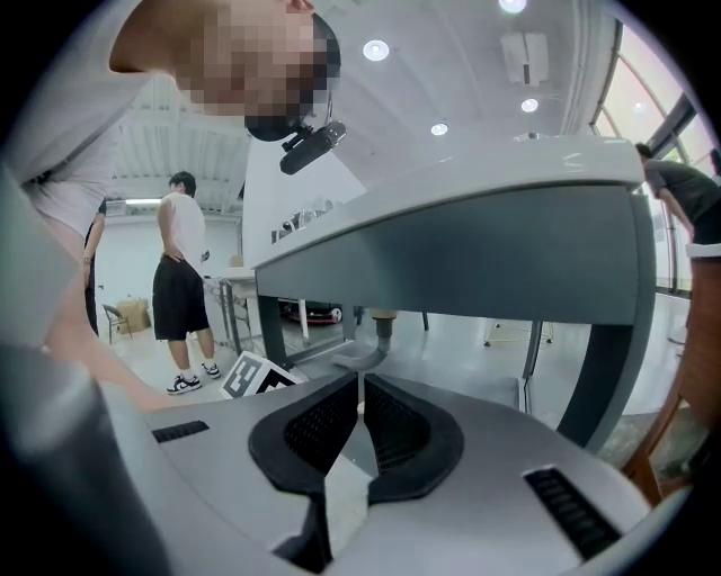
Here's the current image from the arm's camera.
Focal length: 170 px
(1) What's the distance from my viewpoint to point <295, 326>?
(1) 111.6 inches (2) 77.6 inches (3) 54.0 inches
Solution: 3
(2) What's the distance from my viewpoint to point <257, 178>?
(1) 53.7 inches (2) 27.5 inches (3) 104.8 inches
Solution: 1
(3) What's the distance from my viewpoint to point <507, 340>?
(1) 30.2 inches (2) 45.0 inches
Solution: 1
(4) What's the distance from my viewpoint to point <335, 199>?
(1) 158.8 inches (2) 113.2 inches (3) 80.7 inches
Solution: 2
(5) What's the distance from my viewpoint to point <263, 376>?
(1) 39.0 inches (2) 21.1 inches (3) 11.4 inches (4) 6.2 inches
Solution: 4
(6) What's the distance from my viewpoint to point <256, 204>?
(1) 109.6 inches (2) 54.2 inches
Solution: 2
